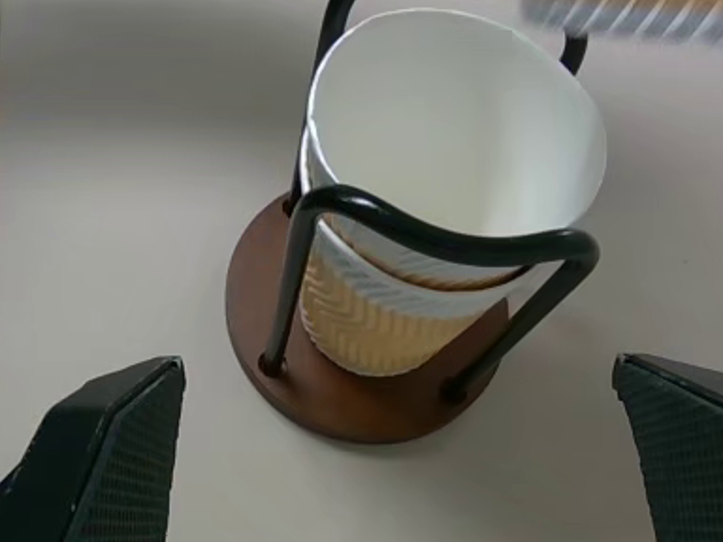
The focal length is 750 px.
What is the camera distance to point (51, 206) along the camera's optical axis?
281 mm

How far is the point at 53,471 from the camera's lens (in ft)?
0.221

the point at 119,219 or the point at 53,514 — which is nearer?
the point at 53,514

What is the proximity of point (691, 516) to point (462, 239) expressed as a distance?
8.5cm

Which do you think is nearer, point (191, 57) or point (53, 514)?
point (53, 514)

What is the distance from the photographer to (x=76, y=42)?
1.045ft

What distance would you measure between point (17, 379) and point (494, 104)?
181mm

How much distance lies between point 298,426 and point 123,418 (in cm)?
19.0

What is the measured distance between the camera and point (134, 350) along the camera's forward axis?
0.263m

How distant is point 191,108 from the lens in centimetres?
31.5

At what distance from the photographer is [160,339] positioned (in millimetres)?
266

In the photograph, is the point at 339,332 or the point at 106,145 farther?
the point at 106,145

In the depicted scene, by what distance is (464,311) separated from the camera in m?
0.202

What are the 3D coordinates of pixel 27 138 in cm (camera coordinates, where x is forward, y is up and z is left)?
(29.2, 5.3, 13.4)

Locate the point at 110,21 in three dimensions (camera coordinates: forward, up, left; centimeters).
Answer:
(32.7, 11.0, 11.1)

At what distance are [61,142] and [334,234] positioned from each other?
6.53 inches

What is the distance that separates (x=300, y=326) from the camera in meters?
0.268

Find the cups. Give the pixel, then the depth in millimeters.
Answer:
(454, 170), 223 millimeters
